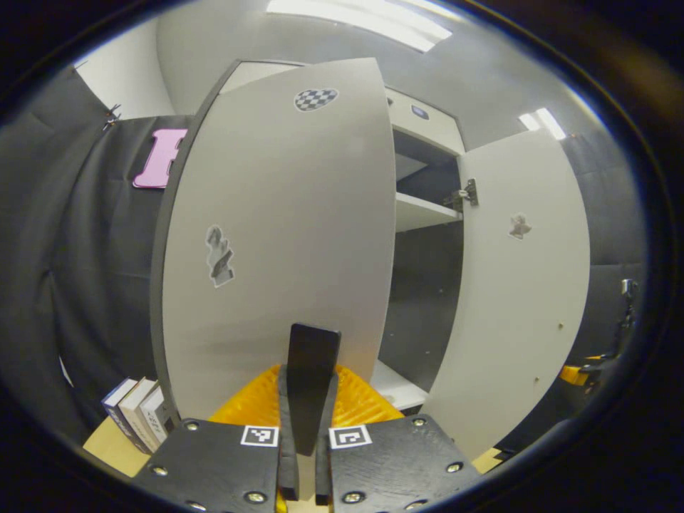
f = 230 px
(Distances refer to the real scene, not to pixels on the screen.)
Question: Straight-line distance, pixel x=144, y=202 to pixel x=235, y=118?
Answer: In the real scene, pixel x=144, y=202 and pixel x=235, y=118 are separated by 0.499 metres, point to point.

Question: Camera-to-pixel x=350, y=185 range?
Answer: The scene depth at pixel x=350, y=185 is 0.145 metres.

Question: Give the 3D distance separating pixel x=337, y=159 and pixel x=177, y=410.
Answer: As the crow flies, pixel x=337, y=159 to pixel x=177, y=410 is 0.275 metres.

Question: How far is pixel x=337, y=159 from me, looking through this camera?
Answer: The distance between the camera and pixel x=337, y=159 comes out to 0.145 metres.

